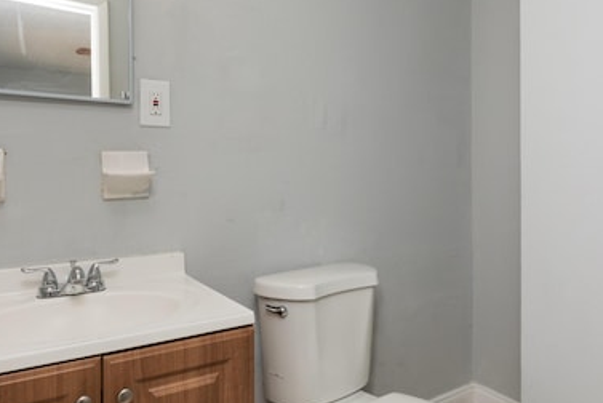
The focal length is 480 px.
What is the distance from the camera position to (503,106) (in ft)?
6.80

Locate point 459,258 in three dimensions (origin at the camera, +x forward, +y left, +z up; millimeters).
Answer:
(2200, -716, -253)

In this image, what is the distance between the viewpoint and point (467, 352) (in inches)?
88.8

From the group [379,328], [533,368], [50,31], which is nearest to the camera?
[50,31]

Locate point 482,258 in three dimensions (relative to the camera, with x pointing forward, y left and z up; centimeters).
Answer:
(220, -82, -25)

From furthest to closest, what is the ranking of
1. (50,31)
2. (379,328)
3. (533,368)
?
(379,328) → (533,368) → (50,31)

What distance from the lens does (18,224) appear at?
1.20 meters

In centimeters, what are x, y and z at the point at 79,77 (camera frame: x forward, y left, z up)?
(126, 60, 34)

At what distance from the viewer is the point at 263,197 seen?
1.60 metres

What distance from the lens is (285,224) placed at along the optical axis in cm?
165

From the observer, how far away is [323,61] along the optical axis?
5.62ft

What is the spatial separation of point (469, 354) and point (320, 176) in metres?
1.18

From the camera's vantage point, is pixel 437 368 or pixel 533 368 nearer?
pixel 533 368

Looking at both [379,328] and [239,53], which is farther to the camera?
[379,328]

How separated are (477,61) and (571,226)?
3.57ft

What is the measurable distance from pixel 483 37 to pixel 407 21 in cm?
43

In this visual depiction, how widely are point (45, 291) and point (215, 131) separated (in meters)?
0.65

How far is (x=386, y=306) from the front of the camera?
1963 mm

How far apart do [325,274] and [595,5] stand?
1076 millimetres

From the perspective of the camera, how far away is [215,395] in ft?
3.31

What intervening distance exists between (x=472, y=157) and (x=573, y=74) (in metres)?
0.91

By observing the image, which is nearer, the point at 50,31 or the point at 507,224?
the point at 50,31

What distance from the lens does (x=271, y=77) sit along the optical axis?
159 centimetres
